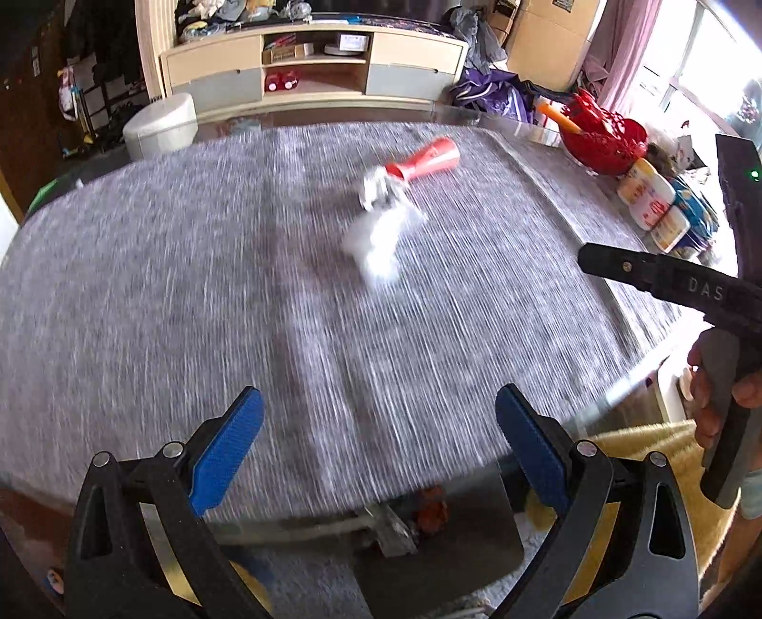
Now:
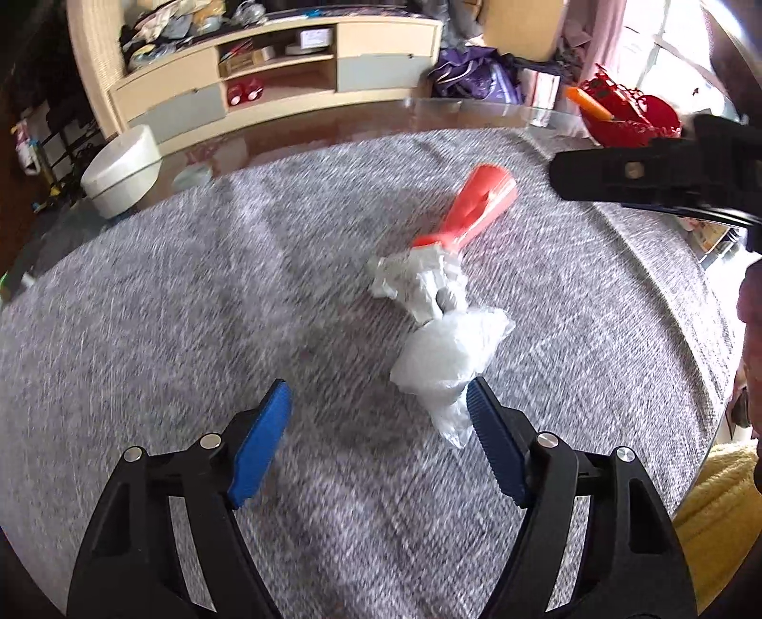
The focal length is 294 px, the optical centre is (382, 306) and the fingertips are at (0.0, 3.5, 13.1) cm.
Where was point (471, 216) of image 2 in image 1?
[420, 160]
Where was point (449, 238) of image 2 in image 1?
[403, 169]
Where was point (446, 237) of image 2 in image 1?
[402, 168]
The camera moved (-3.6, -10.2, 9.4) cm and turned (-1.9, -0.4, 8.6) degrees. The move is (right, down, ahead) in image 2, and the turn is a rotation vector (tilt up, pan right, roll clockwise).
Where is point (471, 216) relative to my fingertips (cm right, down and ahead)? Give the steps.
Same point in image 1: (420, 160)
Lens distortion: too large to triangulate
Depth ≈ 15.9 cm
Right of the camera ≈ 5.2 cm
Down from the camera ≈ -5.2 cm
From the fingertips = (right, down, depth) - fingertips = (5.2, -5.2, 15.9) - (0.0, 3.5, 13.1) = (5.2, -8.7, 2.8) cm
Between the fingers? no
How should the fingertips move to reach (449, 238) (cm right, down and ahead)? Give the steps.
Same point in image 1: (403, 169)
Lens distortion: too large to triangulate
Depth ≈ 15.2 cm
Right of the camera ≈ 3.6 cm
Down from the camera ≈ -3.7 cm
From the fingertips = (right, down, depth) - fingertips = (3.6, -3.7, 15.2) - (0.0, 3.5, 13.1) = (3.6, -7.2, 2.1) cm
Between the fingers? no
